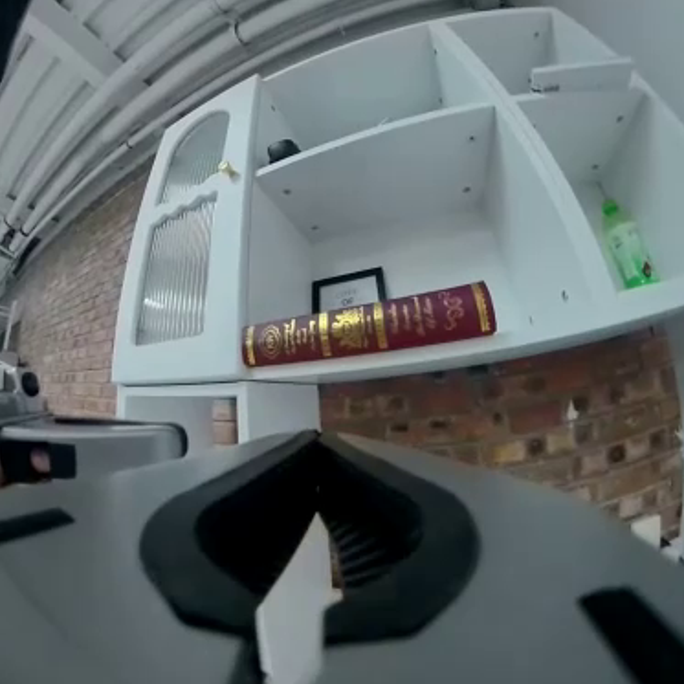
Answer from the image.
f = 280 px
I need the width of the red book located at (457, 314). About 4.7 centimetres, judging by the image.
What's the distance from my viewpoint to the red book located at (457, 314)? 24.1 centimetres from the camera.
